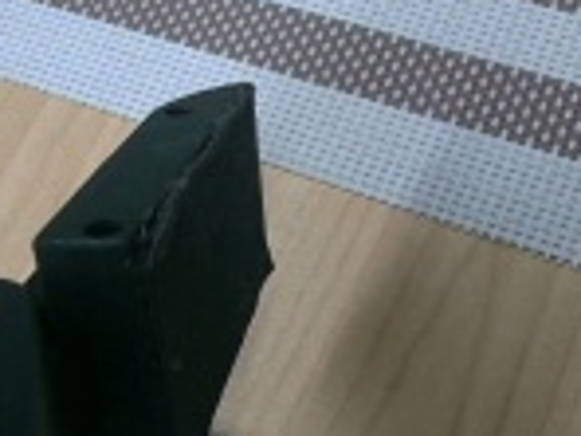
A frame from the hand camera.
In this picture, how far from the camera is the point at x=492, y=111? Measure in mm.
121 mm.
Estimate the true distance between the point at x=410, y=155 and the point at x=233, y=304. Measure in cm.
4.0 cm.
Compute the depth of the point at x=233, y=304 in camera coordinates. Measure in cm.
9.6 cm.
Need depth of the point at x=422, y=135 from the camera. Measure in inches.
4.8 in.
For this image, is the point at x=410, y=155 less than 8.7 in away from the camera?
Yes.
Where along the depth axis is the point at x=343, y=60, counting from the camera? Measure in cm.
13.1 cm.
